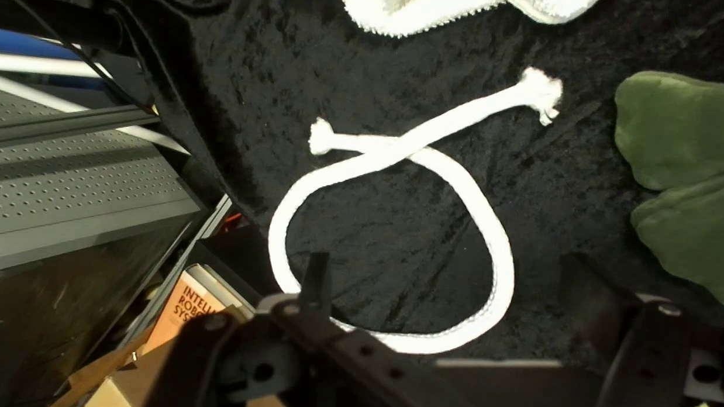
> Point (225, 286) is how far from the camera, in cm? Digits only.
86.5
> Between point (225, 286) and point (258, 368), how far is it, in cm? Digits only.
80.3
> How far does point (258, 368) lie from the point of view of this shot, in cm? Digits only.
11.1
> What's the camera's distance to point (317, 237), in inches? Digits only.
13.4
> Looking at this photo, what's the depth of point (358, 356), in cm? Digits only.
8.8
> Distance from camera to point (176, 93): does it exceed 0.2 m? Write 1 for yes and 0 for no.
1
